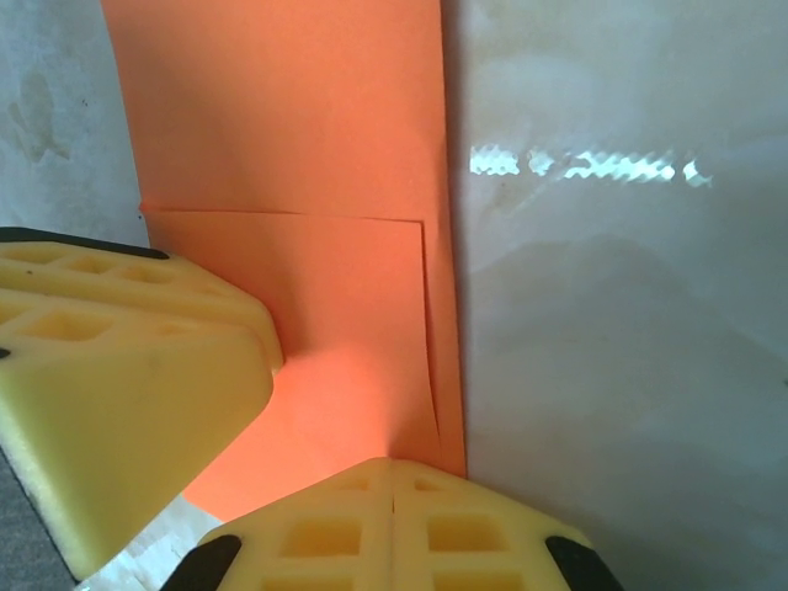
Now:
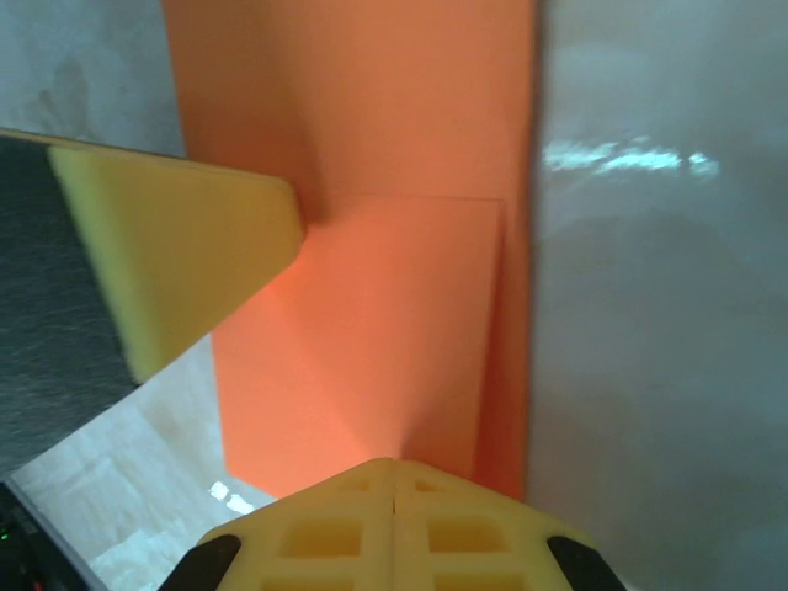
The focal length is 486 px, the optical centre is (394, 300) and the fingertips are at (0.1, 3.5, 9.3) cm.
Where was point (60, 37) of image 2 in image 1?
[26, 48]
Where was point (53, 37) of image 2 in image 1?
[19, 48]
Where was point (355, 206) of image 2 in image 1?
[288, 224]
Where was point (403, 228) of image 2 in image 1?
[332, 248]
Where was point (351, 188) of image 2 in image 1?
[281, 208]
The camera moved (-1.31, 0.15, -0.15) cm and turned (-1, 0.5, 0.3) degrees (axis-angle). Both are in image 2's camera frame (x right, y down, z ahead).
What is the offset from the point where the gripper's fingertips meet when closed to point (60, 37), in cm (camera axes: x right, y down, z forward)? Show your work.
In image 1: (26, 48)
Lens distortion: small
Without the rotation = (26, 48) rotated by (1, -0.5, -0.3) degrees = (14, 37)
Shift in x = 14 − 60 = -46 px
Pixels from centre = 14 − 394 = -380 px
Depth = (focal length × move right − pixels from centre × move ahead) / shift = (486 × (-1.31) − (-380) × (-0.15)) / (-46) = (-636.66 − 57) / (-46) = -693.66 / (-46) = 15.1 cm
Right of the camera ≈ -10.5 cm
Down from the camera ≈ -8.3 cm
Offset = (right, down, depth) − fingertips = (-10.5, -8.3, 15.1) − (0.1, 3.5, 9.3) = (-10.6, -11.8, 5.8) cm
Would closing now pinch that exact spot? no
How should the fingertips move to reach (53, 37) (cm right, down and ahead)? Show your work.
In image 1: (19, 48)
Lens distortion: small
Without the rotation = (19, 48) rotated by (1, -0.5, -0.3) degrees = (7, 37)
Shift in x = 7 − 53 = -46 px
Pixels from centre = 7 − 394 = -387 px
Depth = (focal length × move right − pixels from centre × move ahead) / shift = (486 × (-1.31) − (-387) × (-0.15)) / (-46) = (-636.66 − 58.05) / (-46) = -694.71 / (-46) = 15.1 cm
Right of the camera ≈ -10.7 cm
Down from the camera ≈ -8.3 cm
Offset = (right, down, depth) − fingertips = (-10.7, -8.3, 15.1) − (0.1, 3.5, 9.3) = (-10.8, -11.8, 5.8) cm
Would closing now pinch that exact spot? no
